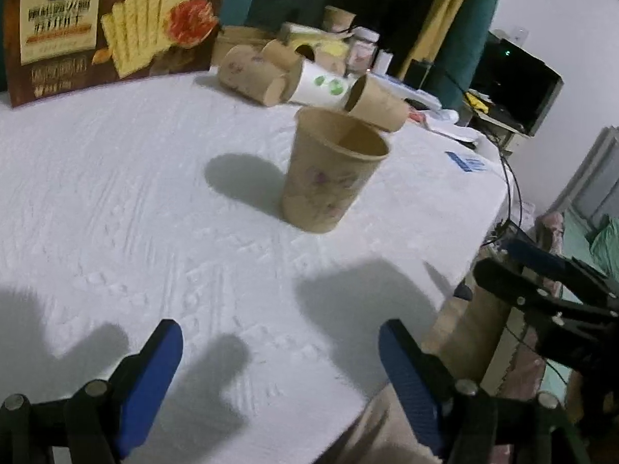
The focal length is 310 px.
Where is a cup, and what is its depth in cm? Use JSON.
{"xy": [338, 151], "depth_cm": 19.1}
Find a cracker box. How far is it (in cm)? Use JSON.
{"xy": [108, 2], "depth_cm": 27.5}
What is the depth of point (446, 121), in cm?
55.2
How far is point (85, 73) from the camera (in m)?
0.33
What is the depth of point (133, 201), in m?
0.23
